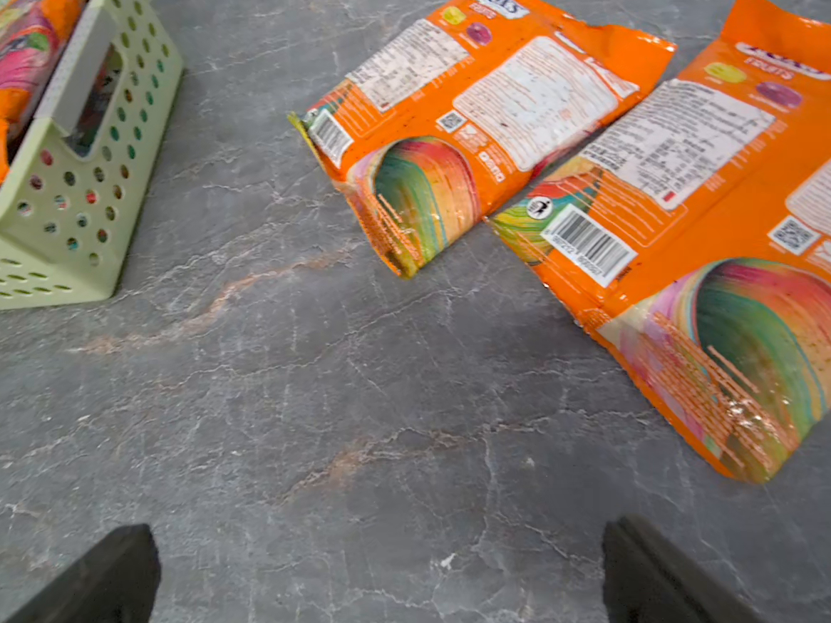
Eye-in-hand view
Operator: On which side, left or right, of the fingers is the orange bag at (x=502, y=96)?
Robot: right
Operator: Compute the up-down displacement of the orange bag at (x=502, y=96) from the gripper's pointing axis in the end effector's frame.
Robot: up 5.9 centimetres
Operator: Tell me whether the jaws would still fall short of the orange bag at (x=502, y=96) once pushed 50 centimetres along their axis.
Robot: nope
